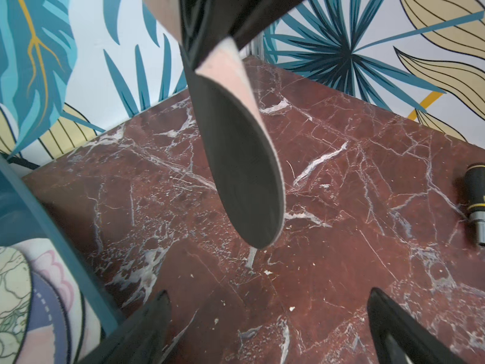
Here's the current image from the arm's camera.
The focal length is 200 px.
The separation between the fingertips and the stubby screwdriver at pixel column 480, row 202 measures 0.303 meters.
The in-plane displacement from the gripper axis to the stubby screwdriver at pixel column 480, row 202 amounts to 0.260 meters right and 0.046 meters down.
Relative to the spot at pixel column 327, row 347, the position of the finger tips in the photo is higher.
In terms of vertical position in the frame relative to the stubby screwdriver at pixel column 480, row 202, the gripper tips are further down.
